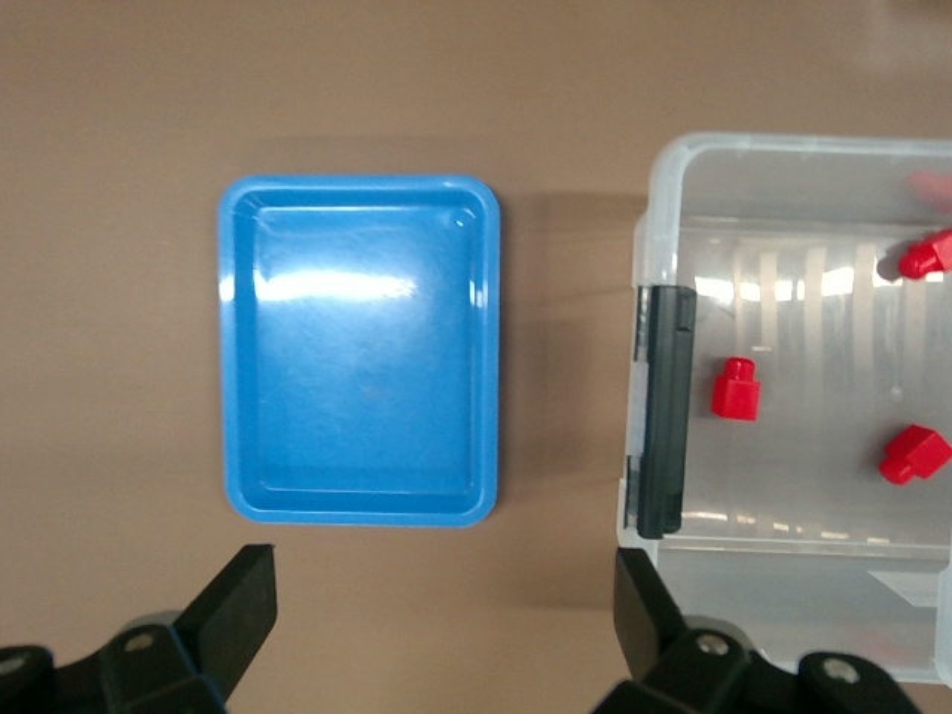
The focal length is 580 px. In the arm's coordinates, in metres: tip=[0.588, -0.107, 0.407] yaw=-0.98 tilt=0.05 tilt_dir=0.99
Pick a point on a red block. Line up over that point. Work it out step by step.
Red block: pixel (735, 390)
Going straight down, the gripper lands at: (478, 409)
Offset right in the image ≈ 0.239 m
Offset up in the image ≈ 0.017 m
Image right, in the arm's axes = (cos(yaw), sin(yaw)) = (cos(-0.98), sin(-0.98)) = (0.557, -0.830)
Image up, in the arm's axes = (-sin(yaw), cos(yaw)) = (0.830, 0.557)
Move = offset right × image right + offset up × image up = 0.239 × (0.557, -0.830) + 0.017 × (0.830, 0.557) = (0.147, -0.189) m
New position = tip + move = (0.588, -0.107) + (0.147, -0.189) = (0.735, -0.296) m
Length of the move = √(0.147² + (-0.189)²) = 0.239 m
Lined up already (within 0.02 m)? 0.239 ≥ 0.02, so no
